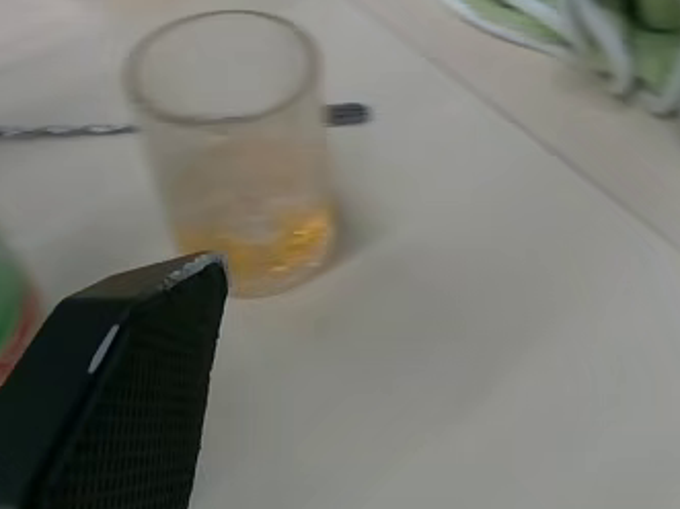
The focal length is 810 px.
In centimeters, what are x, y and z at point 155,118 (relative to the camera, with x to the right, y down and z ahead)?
(-6.4, -4.8, 28.8)

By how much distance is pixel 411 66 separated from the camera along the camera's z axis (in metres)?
0.443

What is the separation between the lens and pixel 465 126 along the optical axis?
0.409 meters

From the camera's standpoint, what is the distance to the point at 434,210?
0.371 m

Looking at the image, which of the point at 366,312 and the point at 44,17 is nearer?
the point at 366,312

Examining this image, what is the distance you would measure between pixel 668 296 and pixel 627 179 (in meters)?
0.071

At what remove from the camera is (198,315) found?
94 mm

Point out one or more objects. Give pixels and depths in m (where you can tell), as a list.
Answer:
- long spoon (35, 132): 0.412 m
- glass (231, 148)

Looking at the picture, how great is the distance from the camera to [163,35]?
1.006ft

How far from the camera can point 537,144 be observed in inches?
15.71

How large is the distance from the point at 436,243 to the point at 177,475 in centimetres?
28.2

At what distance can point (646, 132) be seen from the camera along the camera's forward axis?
40.0cm

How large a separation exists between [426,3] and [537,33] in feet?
0.252

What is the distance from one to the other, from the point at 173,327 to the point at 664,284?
0.984 feet

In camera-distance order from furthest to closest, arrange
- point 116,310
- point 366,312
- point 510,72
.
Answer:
point 510,72, point 366,312, point 116,310

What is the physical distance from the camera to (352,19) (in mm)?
473

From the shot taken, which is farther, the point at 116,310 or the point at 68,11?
the point at 68,11

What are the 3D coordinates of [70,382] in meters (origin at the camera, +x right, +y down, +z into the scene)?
(-0.021, 0.010, 0.067)
